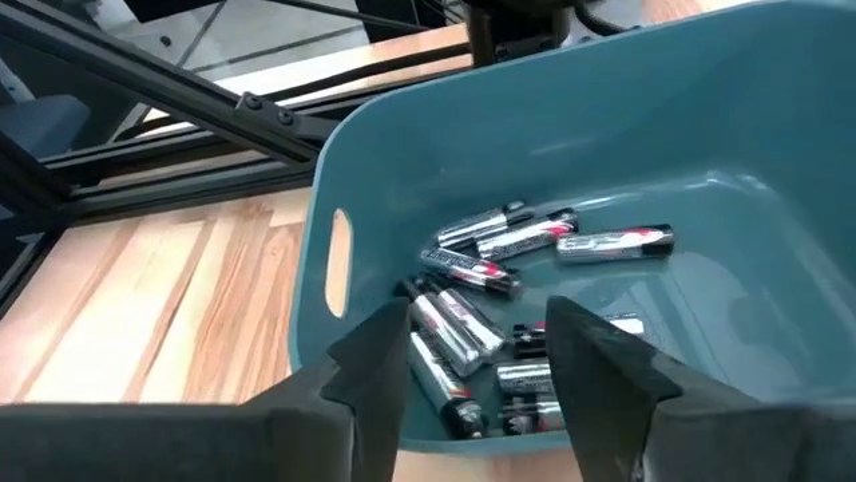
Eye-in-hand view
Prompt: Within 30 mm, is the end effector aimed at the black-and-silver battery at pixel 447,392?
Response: No

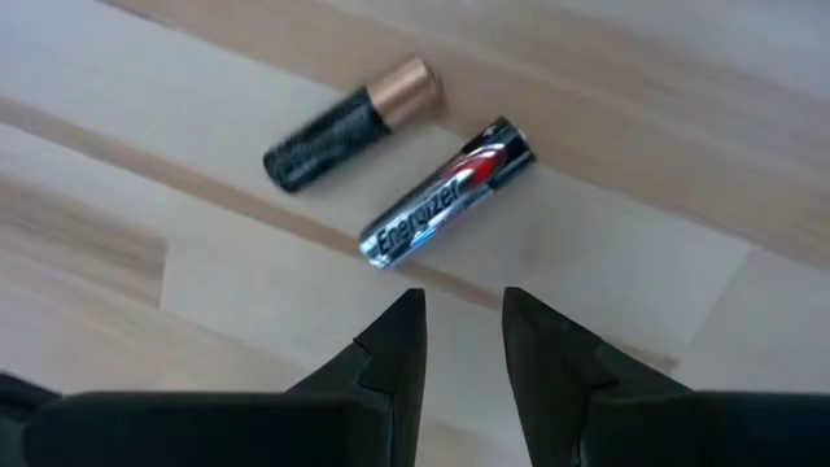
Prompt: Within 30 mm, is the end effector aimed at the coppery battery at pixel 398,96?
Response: No

